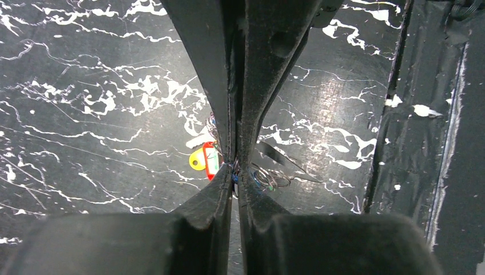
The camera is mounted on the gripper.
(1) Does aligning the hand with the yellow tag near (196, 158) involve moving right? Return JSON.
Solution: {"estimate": false}
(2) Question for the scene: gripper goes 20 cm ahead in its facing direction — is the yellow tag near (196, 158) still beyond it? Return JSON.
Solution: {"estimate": false}
